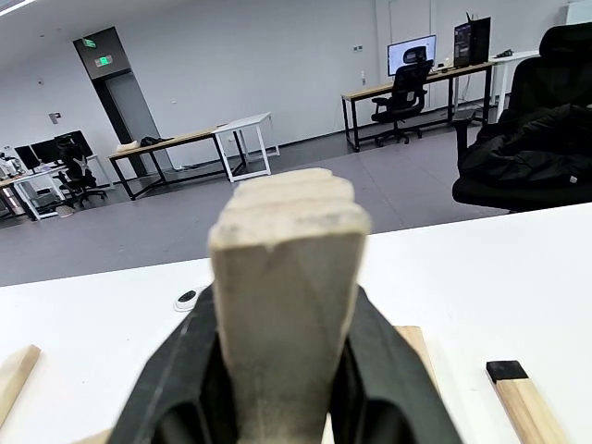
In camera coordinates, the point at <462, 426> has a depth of 7.7 in.
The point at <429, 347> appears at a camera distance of 9.8 in.
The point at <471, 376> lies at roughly 8.7 in from the camera.
